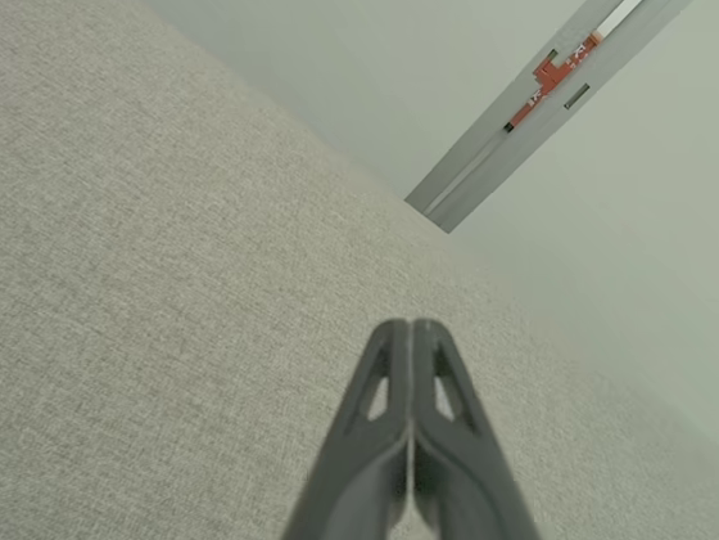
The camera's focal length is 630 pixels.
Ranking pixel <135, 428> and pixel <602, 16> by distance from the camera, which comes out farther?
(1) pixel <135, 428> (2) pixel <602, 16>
2
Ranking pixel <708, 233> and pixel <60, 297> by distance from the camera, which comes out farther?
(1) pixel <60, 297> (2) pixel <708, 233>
2
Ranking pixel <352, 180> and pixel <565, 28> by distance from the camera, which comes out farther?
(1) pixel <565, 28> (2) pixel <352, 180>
1
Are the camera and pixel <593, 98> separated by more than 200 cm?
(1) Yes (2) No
2
